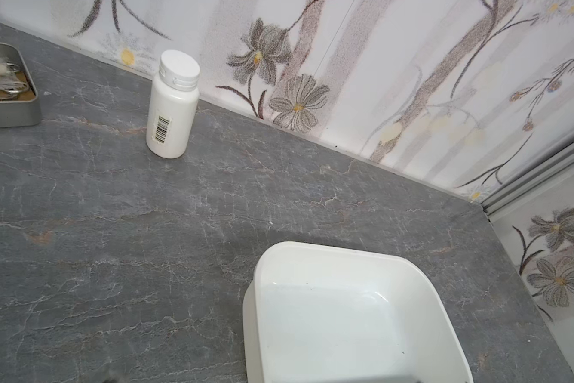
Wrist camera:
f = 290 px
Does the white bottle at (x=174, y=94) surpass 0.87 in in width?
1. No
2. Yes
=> 2.
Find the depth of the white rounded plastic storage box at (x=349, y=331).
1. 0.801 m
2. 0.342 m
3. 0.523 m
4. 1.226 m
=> 2.
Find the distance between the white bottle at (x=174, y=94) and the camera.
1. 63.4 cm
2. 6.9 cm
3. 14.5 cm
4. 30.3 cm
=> 4.
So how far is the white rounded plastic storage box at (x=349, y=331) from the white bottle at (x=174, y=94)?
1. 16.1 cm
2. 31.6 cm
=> 2.
